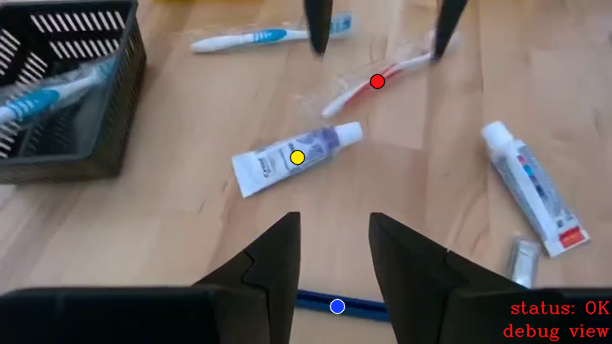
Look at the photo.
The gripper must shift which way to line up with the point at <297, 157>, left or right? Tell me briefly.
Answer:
From what I can see, left.
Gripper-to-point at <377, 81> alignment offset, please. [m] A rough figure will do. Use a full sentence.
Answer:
The move is 0.05 meters to the right and 0.04 meters up.
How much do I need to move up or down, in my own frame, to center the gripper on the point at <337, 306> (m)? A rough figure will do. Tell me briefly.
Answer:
You need 0.08 meters down.
